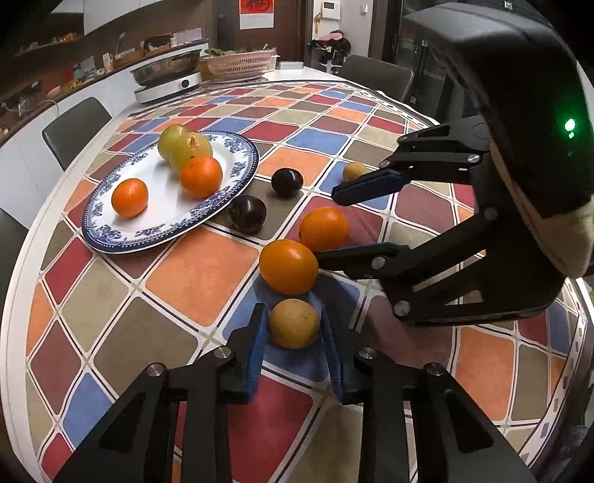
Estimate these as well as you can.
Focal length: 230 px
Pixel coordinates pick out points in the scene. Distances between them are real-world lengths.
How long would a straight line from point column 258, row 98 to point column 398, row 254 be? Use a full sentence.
The real-world distance between point column 258, row 98 and point column 398, row 254 is approximately 488 millimetres.
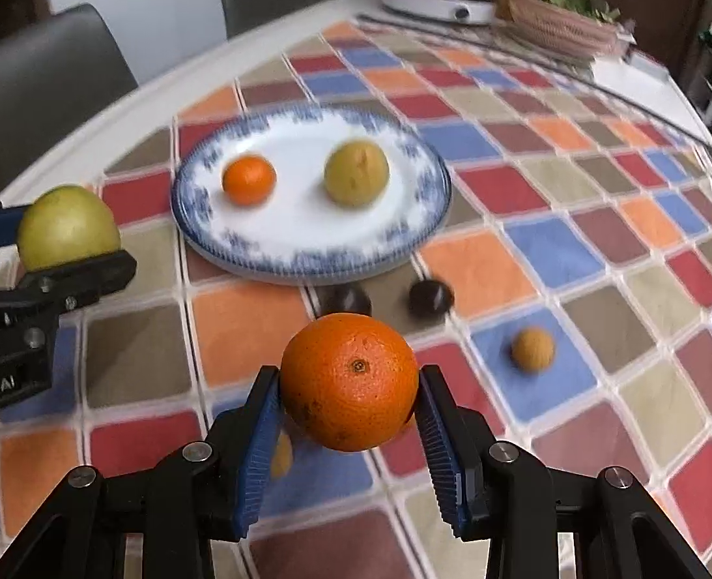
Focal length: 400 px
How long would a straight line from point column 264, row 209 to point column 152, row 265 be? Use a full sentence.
The real-world distance between point column 264, row 209 and point column 152, row 265 is approximately 92 millimetres.
